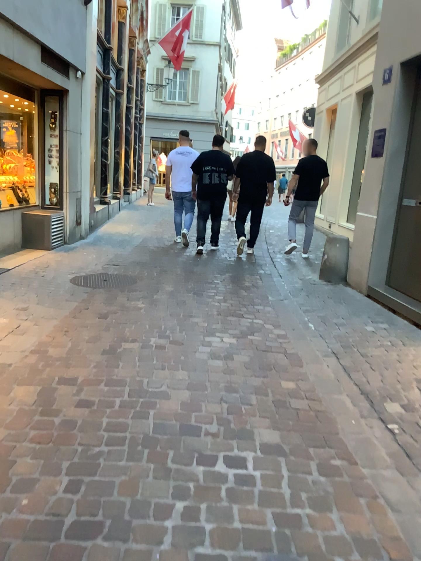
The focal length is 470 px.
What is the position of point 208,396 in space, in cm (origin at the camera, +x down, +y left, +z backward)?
(68, 1, -260)

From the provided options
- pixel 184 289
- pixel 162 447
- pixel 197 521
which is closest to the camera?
pixel 197 521

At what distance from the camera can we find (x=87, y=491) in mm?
1773

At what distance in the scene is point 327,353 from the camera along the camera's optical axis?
346 cm

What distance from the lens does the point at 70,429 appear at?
2193mm

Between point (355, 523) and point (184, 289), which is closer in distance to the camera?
point (355, 523)

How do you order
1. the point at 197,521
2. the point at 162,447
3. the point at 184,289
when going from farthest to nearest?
the point at 184,289 > the point at 162,447 > the point at 197,521

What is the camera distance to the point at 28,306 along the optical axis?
400 cm

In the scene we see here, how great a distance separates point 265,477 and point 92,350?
161 centimetres

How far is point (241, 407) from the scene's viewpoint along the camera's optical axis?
252 centimetres

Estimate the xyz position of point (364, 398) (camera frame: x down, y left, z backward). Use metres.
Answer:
(0.73, -0.90, -2.73)

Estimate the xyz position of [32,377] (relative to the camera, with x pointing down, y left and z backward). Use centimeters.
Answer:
(60, 103, -272)

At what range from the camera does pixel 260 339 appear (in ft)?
11.9

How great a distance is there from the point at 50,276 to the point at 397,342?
3462 mm

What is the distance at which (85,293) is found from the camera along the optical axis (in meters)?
4.43

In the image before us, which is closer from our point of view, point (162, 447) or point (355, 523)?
point (355, 523)

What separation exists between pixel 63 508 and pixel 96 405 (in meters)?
0.76

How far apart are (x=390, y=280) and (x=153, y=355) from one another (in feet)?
8.75

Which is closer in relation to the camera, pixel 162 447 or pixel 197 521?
pixel 197 521

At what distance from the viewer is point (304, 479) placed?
196 centimetres

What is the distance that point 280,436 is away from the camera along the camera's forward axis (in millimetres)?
2266

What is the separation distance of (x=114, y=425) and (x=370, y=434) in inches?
49.9

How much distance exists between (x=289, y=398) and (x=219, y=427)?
0.55 metres
